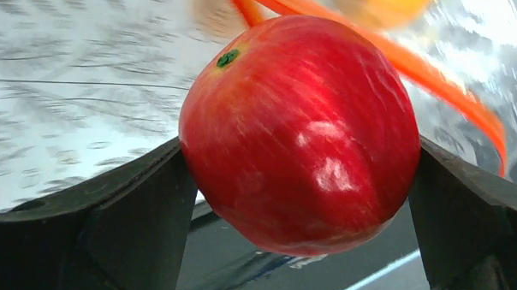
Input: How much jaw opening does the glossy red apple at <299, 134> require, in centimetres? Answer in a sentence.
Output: Edge to edge, the glossy red apple at <299, 134> spans 7.5 centimetres.
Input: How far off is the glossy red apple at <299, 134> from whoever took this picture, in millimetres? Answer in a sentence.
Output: From where the picture was taken, the glossy red apple at <299, 134> is about 101 millimetres away.
